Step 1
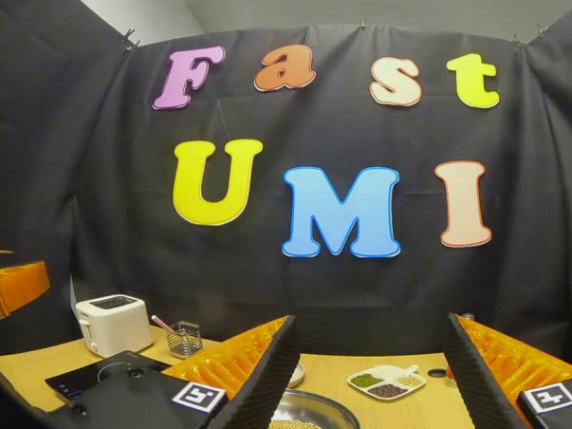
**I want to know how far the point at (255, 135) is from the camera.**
Roughly 102.7 centimetres.

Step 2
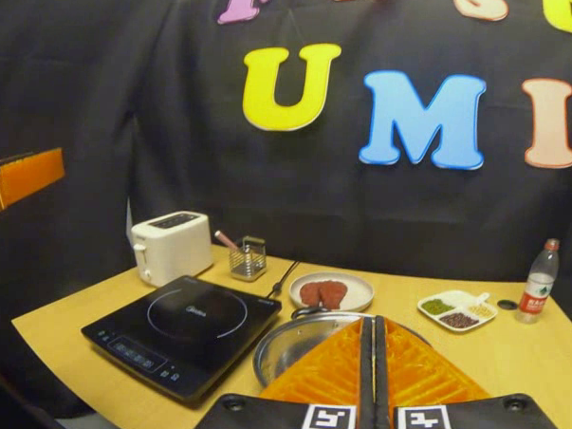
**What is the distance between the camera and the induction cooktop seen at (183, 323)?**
52.8 centimetres from the camera.

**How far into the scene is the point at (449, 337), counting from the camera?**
51.3 centimetres.

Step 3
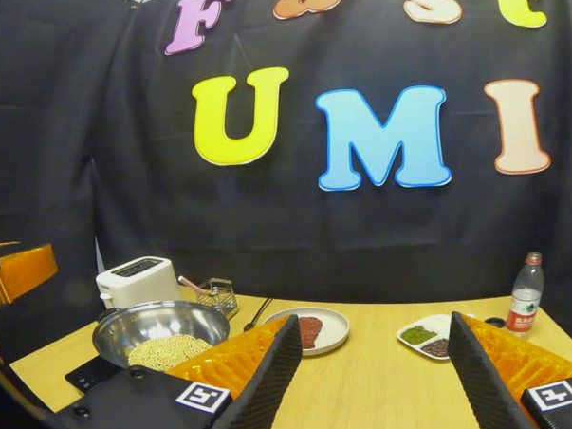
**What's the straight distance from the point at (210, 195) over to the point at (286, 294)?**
Approximately 41.7 centimetres.

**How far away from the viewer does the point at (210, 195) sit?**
Close to 95.5 centimetres.

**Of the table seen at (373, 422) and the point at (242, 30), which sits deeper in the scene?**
It's the point at (242, 30).

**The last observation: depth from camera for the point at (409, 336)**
I'd say 56.7 centimetres.

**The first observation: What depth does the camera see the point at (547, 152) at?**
It's roughly 70.9 centimetres from the lens.

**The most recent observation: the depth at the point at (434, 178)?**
Around 72.2 centimetres.

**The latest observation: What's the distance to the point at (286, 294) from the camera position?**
The camera is 91.5 centimetres from the point at (286, 294).

